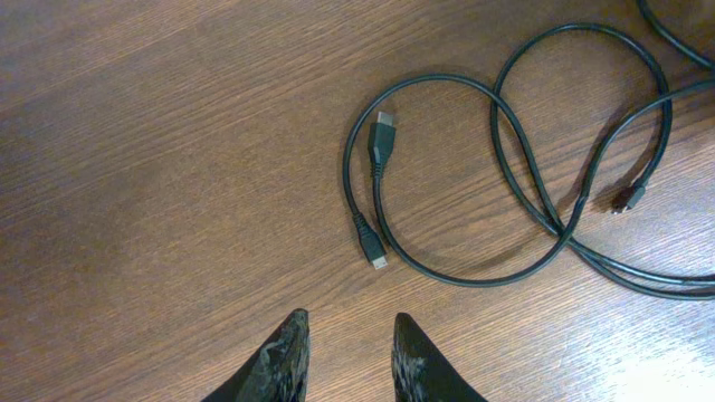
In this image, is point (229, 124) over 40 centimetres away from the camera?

nope

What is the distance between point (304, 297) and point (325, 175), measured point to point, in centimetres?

around 9.9 centimetres

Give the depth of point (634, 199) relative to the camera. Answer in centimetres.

around 26.4 centimetres

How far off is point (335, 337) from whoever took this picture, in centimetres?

around 28.0 centimetres

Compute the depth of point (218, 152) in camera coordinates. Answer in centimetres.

around 30.7 centimetres

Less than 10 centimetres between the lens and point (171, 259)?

nope

